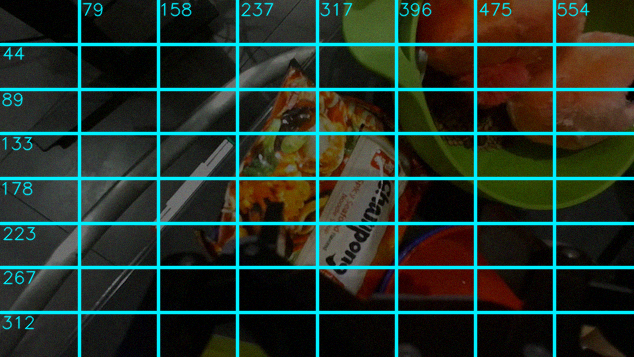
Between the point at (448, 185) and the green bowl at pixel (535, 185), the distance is 63 mm.
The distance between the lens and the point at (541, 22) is 202 mm.
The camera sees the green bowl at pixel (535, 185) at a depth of 263 mm.
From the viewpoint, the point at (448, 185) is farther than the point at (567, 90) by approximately 71 mm.
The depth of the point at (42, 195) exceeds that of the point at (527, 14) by 779 mm.
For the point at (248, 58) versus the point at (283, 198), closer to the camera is the point at (283, 198).
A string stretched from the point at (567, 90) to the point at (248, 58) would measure 936 mm.
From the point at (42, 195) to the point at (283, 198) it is 1033 mm.
